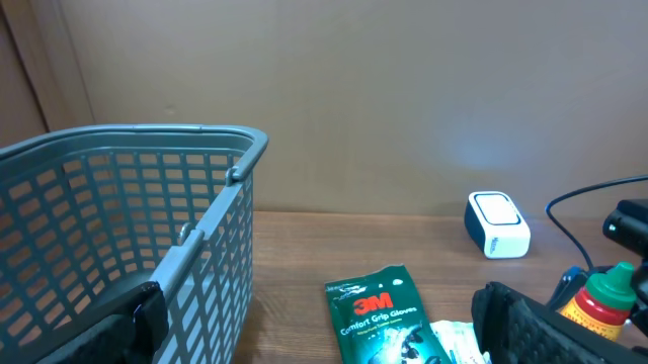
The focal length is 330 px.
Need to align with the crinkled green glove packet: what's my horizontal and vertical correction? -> 7.6cm to the right, 30.3cm down
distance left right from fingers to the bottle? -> 29.6cm to the right
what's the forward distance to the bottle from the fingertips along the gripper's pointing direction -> 18.5cm
